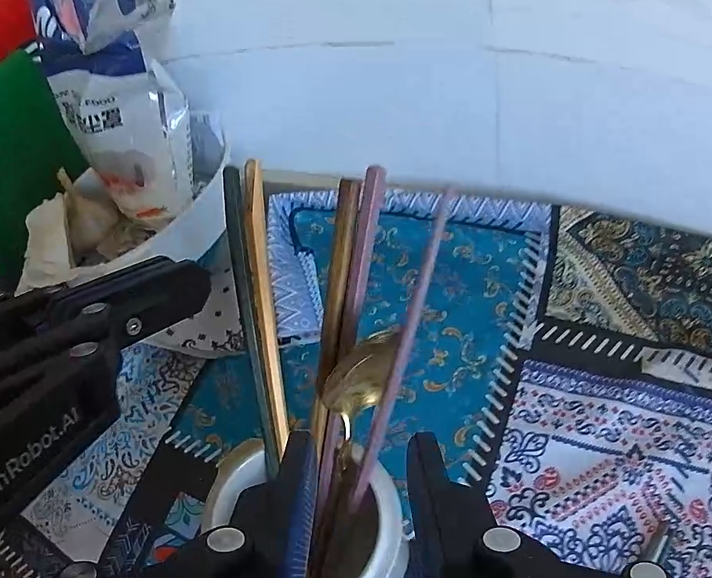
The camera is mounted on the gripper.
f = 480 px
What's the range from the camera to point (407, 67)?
It's about 0.306 m away.

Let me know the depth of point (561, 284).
I'd say 0.354 m.

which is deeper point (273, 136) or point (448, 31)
Point (273, 136), by depth.

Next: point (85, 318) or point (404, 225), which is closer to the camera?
Point (85, 318) is the nearer one.

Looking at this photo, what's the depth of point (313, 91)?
That's 0.353 m.

